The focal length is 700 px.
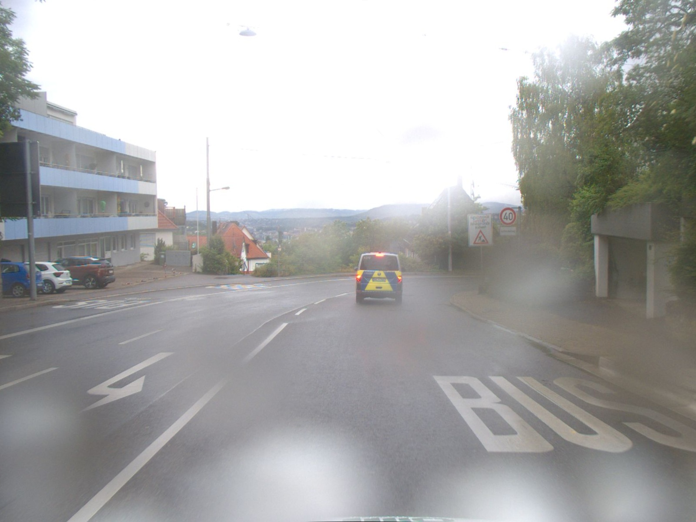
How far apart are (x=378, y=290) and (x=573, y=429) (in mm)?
20356

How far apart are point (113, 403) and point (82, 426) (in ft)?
2.89

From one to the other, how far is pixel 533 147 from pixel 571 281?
32635 mm

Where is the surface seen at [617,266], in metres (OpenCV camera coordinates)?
(8.50, 0.18, 21.99)

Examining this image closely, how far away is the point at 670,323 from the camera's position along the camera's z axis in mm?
12653

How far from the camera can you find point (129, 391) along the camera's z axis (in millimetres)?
8309

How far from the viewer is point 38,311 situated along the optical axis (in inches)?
864

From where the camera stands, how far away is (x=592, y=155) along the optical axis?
20.8m

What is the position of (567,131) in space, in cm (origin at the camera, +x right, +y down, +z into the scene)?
(1581, -890, 5028)

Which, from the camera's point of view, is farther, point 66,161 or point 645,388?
point 66,161

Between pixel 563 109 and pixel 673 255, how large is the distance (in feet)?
134

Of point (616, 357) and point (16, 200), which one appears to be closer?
point (616, 357)

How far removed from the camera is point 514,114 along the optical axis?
184 ft

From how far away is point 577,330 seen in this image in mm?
15157

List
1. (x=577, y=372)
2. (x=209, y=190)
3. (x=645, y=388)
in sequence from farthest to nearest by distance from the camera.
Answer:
(x=209, y=190) → (x=577, y=372) → (x=645, y=388)

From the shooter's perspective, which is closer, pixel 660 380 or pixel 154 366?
pixel 660 380

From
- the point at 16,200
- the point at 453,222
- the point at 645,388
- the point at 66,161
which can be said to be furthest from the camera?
the point at 453,222

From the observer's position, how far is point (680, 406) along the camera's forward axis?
7575 mm

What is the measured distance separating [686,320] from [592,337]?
2347mm

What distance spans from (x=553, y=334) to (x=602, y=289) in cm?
789

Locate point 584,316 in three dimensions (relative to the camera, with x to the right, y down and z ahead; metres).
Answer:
(6.23, 1.38, 18.37)

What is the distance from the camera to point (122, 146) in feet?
175

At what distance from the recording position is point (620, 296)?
819 inches
